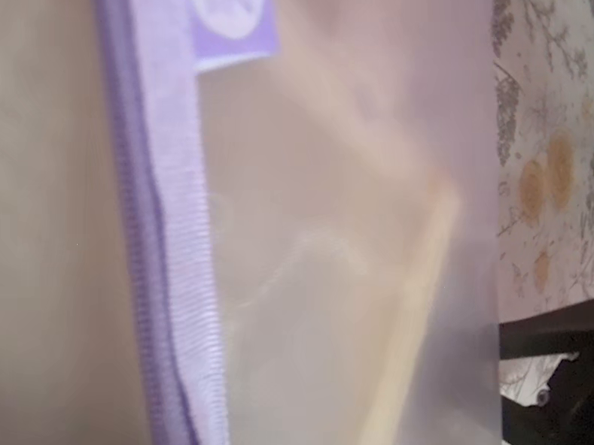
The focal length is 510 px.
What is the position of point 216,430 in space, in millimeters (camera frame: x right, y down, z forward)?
(-14, 33, 82)

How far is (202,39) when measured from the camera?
8.7 cm

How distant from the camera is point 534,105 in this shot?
0.867 feet

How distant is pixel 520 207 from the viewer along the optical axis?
0.252 metres

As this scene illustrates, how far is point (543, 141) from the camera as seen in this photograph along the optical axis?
0.273 m

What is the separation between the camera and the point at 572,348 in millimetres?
177

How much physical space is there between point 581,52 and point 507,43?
9.1 cm

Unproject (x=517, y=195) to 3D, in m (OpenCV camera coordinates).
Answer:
(0.099, -0.009, 0.249)

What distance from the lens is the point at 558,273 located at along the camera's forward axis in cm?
28.4

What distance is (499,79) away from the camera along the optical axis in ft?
0.782

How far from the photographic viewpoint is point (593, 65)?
1.066ft

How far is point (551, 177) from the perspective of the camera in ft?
0.914

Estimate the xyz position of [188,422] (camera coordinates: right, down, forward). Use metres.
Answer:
(-0.019, 0.032, 0.080)
